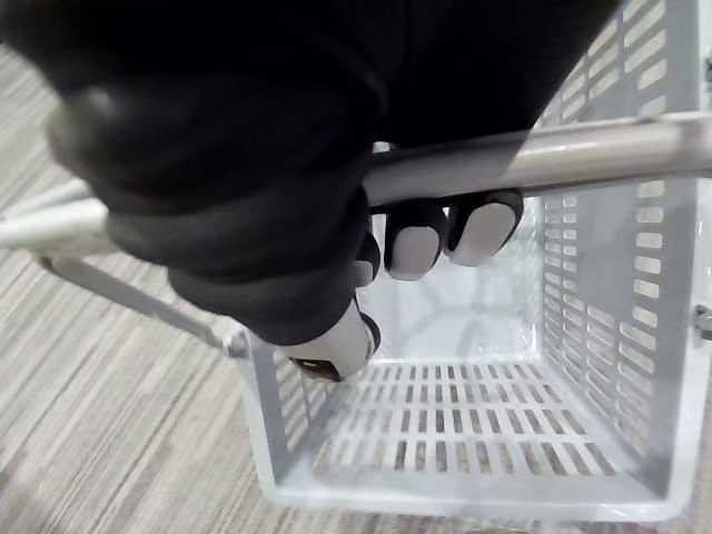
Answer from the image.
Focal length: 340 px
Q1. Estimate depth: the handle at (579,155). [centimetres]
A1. Its depth is about 7.2 cm.

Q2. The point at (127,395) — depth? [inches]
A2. 26.3 in.

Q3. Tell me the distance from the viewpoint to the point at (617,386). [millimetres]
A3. Around 255 mm.

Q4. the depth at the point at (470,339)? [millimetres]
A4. 350 mm from the camera.

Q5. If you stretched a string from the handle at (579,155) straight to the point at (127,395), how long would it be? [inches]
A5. Roughly 31.9 in in a straight line.

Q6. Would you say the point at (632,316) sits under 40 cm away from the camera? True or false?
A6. True

